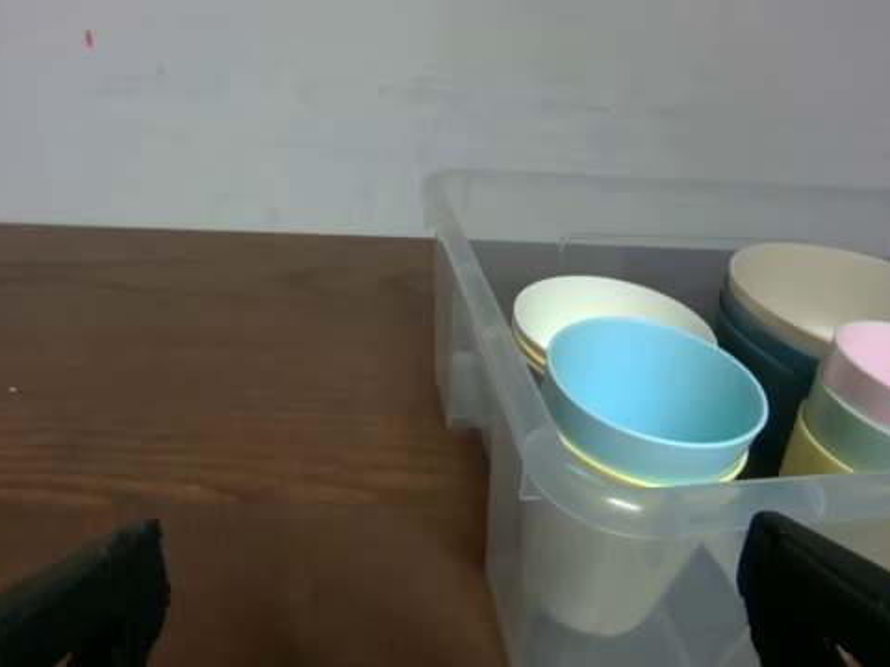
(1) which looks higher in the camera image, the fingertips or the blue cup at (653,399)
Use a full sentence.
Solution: The blue cup at (653,399) is higher in the camera image.
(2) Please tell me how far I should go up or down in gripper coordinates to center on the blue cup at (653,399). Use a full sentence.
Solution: The gripper's vertical error to the blue cup at (653,399), expressed in its own frame, is 0.058 m down.
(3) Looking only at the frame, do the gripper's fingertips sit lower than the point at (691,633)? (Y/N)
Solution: N.
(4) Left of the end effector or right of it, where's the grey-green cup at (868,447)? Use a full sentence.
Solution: Horizontally, the grey-green cup at (868,447) is offset from the gripper to the right.
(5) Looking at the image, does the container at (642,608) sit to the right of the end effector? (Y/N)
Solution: Y
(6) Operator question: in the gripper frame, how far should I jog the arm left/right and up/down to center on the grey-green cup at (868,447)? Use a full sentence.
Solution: Aligning the claw with the grey-green cup at (868,447) in the gripper frame takes 0.161 m to the right and 0.064 m down.
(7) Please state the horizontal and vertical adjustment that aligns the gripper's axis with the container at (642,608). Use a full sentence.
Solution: The sideways and vertical offset from the gripper's axis to the container at (642,608) is 0.067 m to the right and 0.095 m down.
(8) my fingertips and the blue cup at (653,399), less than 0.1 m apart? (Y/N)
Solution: N
